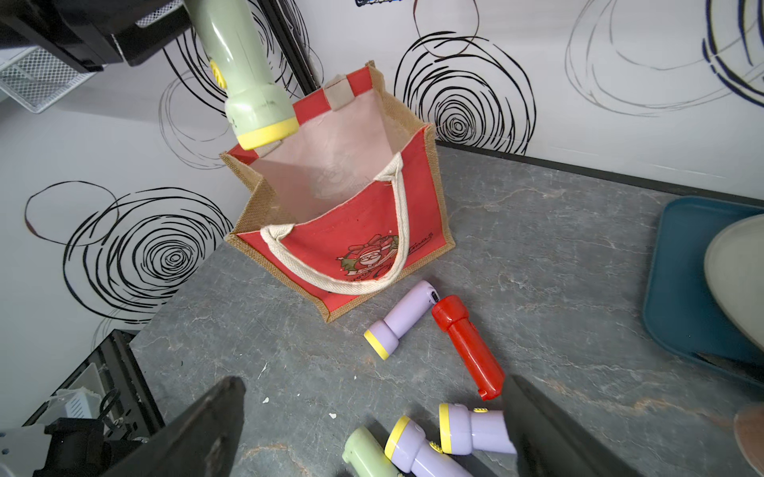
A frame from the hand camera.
Input: To have a horizontal scan of the image reach the handle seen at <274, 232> only after the red flashlight seen at <449, 312>, should it begin at the right or left edge?
Output: Right
Input: Suppose the robot spins its wrist half a turn around the camera's viewing axis. Would the handle then appear left or right of the red flashlight seen at <449, 312>?
Output: Right
